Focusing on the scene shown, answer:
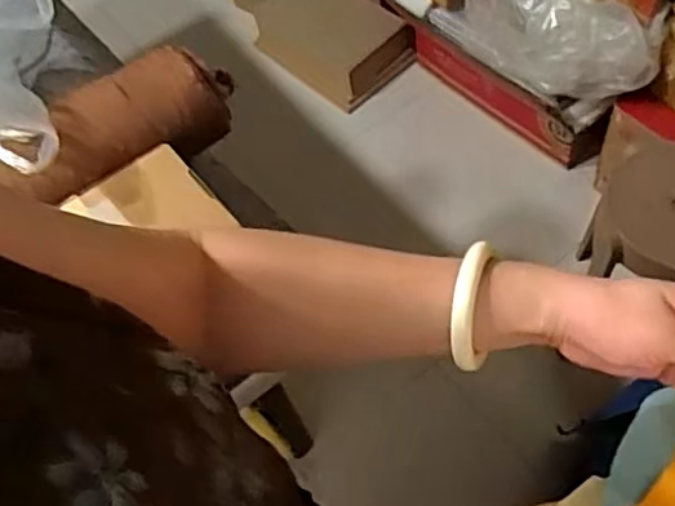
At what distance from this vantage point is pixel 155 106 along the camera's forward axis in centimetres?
89.9

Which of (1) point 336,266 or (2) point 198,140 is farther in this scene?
(2) point 198,140

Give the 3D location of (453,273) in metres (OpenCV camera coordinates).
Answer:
(0.069, 0.011, 0.424)

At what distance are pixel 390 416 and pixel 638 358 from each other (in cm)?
127.2

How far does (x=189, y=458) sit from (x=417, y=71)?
1.81 m

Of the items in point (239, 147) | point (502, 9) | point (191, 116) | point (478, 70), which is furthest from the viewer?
point (239, 147)

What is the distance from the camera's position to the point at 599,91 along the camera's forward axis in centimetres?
145.6

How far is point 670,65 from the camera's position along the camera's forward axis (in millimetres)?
1353

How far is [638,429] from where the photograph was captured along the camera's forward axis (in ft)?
1.90

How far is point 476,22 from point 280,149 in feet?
2.42

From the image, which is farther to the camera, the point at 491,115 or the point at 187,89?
the point at 491,115

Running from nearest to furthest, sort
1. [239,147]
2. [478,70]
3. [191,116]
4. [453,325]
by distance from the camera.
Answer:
[453,325] < [191,116] < [478,70] < [239,147]

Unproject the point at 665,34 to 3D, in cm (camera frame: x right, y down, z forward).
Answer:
(61.4, -41.3, 130.6)

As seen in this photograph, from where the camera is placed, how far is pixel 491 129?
6.264 ft

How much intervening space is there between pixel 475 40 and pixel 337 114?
1.707 ft

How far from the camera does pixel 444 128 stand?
1965 millimetres

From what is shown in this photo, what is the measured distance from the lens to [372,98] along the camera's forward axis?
6.708ft

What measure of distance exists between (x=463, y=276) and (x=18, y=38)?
81.2 cm

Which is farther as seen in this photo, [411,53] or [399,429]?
[411,53]

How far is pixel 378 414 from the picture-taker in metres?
1.63

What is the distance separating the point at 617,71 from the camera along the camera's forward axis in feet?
4.53

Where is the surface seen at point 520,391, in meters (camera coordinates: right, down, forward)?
(0.392, 0.296, 1.526)

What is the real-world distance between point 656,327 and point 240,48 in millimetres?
1927
